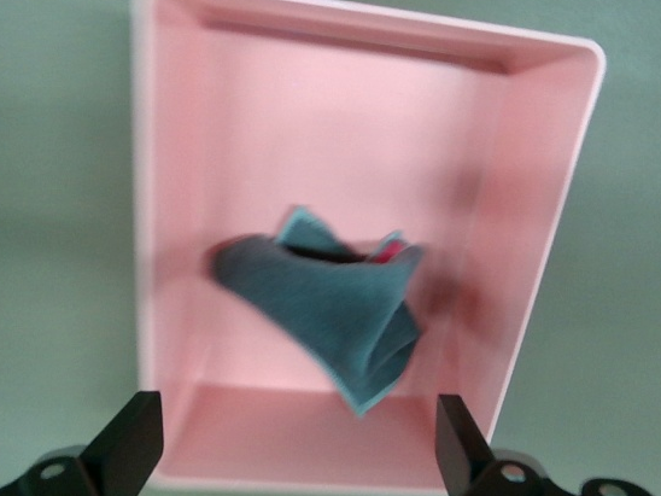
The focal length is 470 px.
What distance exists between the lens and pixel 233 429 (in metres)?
0.378

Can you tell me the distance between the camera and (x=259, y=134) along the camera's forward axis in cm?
34.2

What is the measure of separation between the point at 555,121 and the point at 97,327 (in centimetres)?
38.0

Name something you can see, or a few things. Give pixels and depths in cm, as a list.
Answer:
- bin (549, 222): 27.8 cm

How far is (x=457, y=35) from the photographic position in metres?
0.255

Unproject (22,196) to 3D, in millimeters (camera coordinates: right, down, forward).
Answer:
(-232, -39, 349)

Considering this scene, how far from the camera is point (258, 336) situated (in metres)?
0.405

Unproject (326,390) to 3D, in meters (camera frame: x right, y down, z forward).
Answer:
(-0.004, 0.130, 0.431)

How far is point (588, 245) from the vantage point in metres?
0.395

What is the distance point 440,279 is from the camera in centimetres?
39.6

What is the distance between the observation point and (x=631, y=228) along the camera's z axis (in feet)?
1.284

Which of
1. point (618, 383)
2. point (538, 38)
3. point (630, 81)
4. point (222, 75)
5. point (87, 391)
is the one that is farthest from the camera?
point (618, 383)

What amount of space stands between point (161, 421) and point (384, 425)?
11.28 inches

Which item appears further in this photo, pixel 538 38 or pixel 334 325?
pixel 334 325

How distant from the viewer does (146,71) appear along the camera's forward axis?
235mm

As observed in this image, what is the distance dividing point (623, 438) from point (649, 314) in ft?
0.476

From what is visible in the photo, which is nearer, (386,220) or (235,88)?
(235,88)

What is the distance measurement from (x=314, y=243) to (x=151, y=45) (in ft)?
0.618
